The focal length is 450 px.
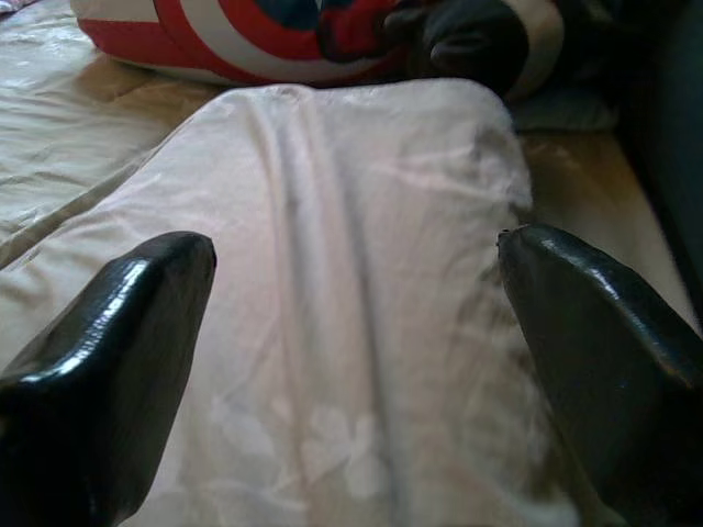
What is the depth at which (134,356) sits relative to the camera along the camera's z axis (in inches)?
2.48

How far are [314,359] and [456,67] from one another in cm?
43.3

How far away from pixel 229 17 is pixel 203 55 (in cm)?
8.3

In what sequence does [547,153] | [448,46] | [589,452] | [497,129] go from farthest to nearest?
[547,153], [448,46], [497,129], [589,452]

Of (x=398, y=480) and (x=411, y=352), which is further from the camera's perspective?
(x=411, y=352)

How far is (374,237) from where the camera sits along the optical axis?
0.935ft

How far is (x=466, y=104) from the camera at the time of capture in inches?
16.55

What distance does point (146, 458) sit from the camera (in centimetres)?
7.0

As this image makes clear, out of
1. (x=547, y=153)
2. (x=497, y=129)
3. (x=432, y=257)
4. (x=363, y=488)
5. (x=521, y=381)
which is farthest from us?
(x=547, y=153)

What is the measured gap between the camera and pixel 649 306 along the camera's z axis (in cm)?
6.5

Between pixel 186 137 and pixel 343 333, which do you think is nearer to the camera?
pixel 343 333

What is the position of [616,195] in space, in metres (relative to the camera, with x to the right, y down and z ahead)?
(0.323, -0.074, 0.527)

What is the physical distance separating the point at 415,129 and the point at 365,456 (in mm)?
298

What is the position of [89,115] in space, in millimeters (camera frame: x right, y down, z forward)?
(-407, -221, 687)

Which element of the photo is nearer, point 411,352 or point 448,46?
point 411,352

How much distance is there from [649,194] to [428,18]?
0.342 m

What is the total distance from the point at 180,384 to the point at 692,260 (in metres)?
0.478

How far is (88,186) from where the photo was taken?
54.5 cm

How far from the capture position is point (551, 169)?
0.559 metres

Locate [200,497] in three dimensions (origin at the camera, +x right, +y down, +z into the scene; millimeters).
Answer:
(-60, 97, 176)

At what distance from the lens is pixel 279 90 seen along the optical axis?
1.648ft

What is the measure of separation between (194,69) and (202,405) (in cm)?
65.8

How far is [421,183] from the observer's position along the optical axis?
328 millimetres
